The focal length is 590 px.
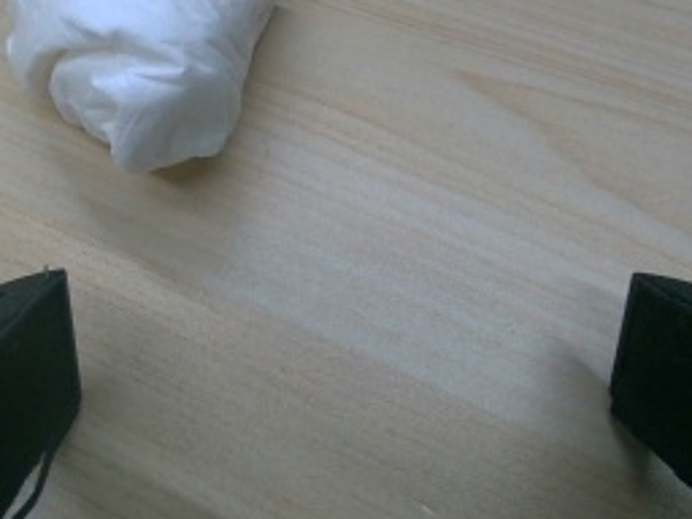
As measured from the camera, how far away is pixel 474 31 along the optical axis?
141 mm

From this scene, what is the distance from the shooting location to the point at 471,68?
0.136 metres

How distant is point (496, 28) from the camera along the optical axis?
0.142 m

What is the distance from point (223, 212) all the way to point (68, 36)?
41 mm

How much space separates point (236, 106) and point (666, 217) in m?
0.086

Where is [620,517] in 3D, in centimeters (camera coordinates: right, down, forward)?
(4.2, 3.9, 9.4)

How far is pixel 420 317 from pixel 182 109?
2.14 inches

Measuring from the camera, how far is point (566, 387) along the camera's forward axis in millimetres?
103

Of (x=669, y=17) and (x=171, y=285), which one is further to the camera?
(x=669, y=17)

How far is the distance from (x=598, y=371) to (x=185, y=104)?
0.272ft

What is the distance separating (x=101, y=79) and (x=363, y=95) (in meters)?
0.060

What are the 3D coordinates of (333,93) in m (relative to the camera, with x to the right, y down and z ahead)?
(-0.003, -0.037, 0.129)

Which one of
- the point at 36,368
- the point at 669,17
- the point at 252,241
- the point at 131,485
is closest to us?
the point at 36,368

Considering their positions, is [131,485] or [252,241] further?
[252,241]

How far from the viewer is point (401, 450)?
0.313 feet

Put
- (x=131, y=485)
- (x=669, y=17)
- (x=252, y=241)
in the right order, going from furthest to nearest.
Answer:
(x=669, y=17) > (x=252, y=241) > (x=131, y=485)

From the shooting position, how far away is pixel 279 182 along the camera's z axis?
11.8cm

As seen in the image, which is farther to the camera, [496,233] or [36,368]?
[496,233]

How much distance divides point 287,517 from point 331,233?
1.99 inches

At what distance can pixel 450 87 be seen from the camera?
0.132 metres

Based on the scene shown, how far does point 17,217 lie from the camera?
0.359 ft

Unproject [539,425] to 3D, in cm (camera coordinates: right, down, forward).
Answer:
(3.1, 2.7, 9.9)

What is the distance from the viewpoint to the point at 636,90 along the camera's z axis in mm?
136
